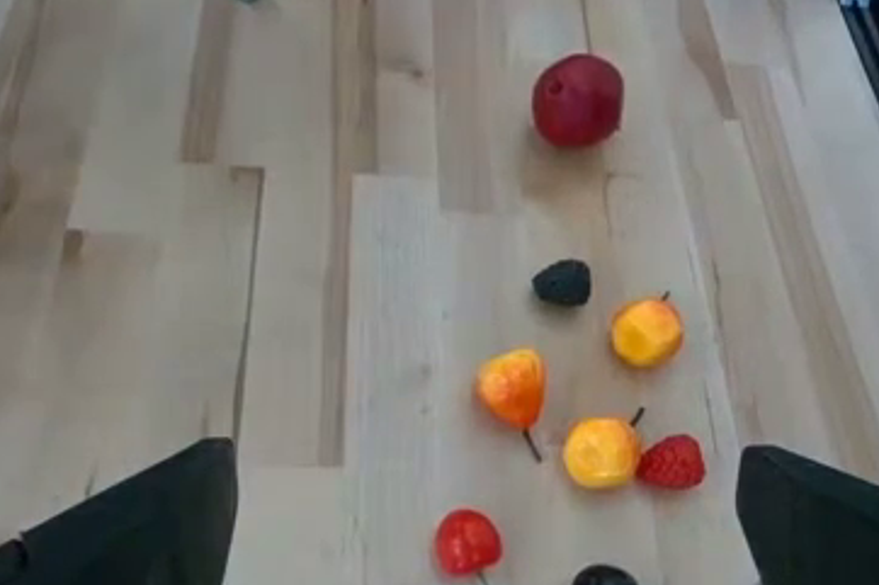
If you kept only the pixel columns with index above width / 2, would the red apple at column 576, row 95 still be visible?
yes

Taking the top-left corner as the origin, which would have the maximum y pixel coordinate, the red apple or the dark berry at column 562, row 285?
the dark berry

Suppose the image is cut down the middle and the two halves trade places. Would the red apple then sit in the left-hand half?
yes

